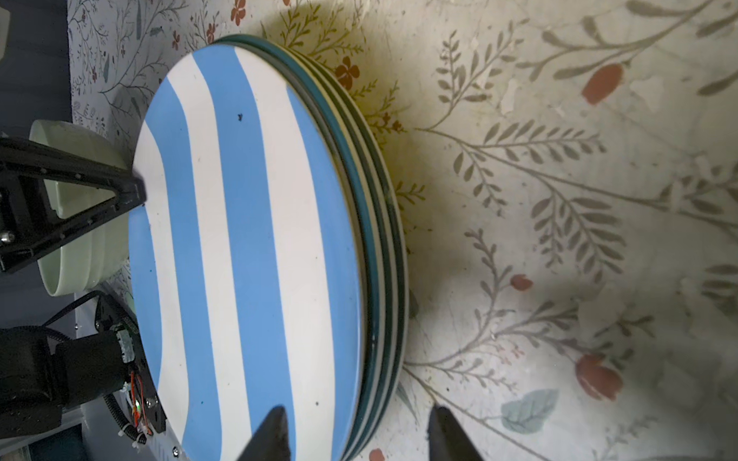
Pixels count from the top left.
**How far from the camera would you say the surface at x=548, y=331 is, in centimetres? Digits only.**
11.9

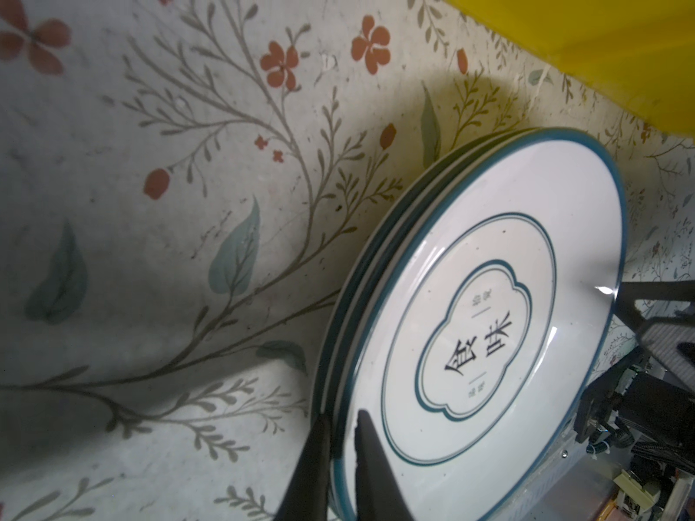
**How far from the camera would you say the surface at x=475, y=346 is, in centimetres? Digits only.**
16.1

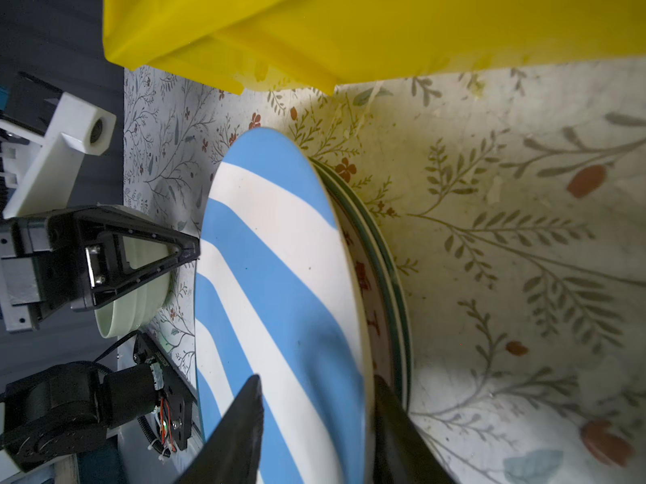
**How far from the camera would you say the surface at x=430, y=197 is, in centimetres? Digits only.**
12.7

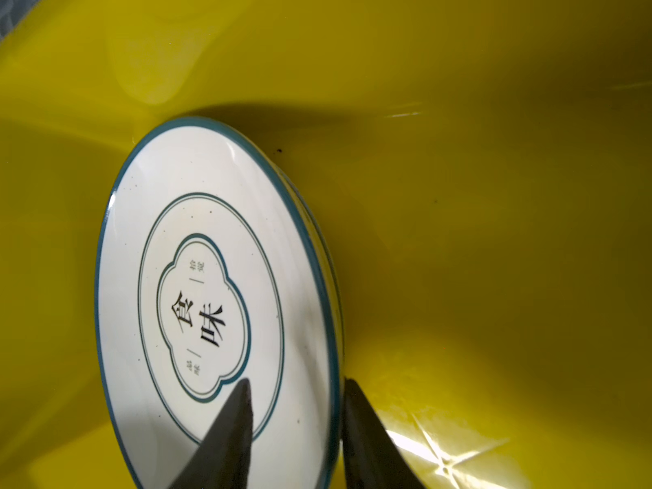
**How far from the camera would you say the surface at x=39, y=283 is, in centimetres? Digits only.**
16.6

